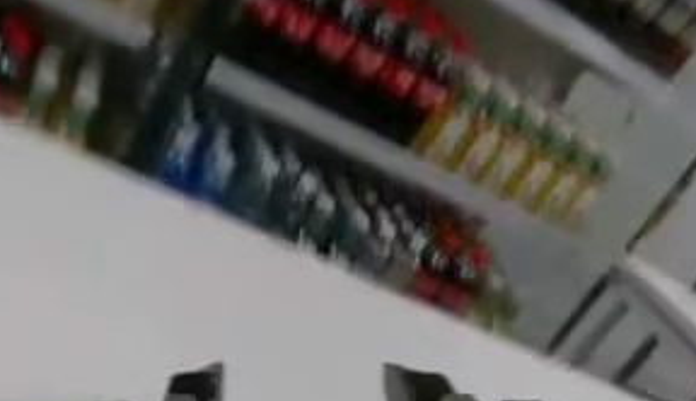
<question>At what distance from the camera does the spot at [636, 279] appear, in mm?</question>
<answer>Approximately 1516mm</answer>
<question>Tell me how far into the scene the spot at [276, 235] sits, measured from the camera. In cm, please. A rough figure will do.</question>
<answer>Approximately 150cm</answer>
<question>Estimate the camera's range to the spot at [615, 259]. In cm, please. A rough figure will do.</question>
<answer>Approximately 159cm</answer>
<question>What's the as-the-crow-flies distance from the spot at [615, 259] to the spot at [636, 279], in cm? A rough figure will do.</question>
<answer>Approximately 8cm</answer>
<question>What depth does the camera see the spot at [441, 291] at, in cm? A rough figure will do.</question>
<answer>Approximately 166cm</answer>
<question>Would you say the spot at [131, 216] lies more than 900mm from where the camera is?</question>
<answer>No</answer>
